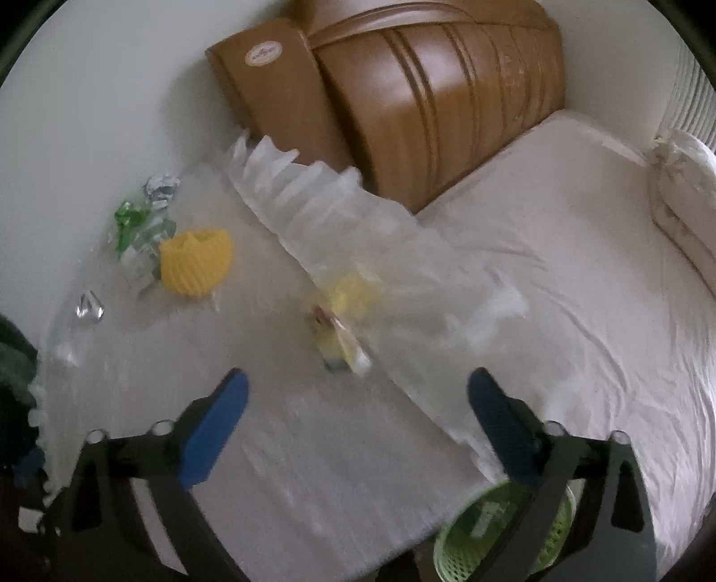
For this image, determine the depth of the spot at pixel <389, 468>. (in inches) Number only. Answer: 5.6
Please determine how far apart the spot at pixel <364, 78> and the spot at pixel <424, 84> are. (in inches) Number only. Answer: 5.6
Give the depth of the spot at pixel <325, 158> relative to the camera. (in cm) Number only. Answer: 43.7
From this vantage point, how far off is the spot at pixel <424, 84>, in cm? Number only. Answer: 41.6
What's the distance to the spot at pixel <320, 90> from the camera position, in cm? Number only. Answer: 35.5
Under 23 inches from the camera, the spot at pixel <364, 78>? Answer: yep
